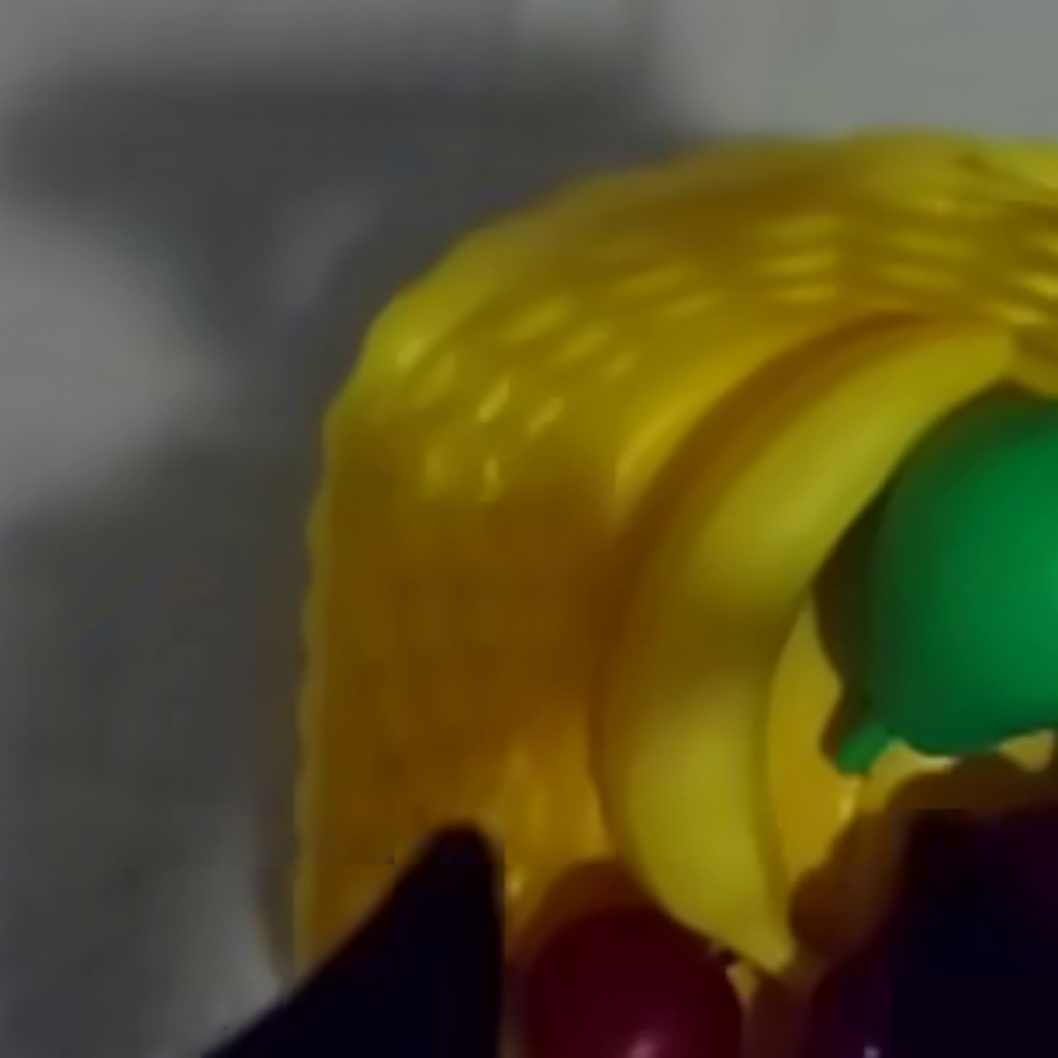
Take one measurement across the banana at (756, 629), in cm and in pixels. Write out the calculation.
True span ≈ 13.1 cm
Edges: (659, 901), (866, 325)
Span in pixels = √((866 − 659)² + (901 − 325)²) = 612 px
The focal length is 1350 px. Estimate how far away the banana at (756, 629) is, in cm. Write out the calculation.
Depth = focal length × true span / span in pixels = 1350 × 13.1 / 612 = 28.9 cm
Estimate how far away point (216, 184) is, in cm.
31.0
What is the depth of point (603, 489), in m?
0.272
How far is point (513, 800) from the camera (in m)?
0.272
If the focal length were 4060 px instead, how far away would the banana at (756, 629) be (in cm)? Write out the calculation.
Depth = focal length × true span / span in pixels = 4060 × 13.1 / 612 = 86.9 cm
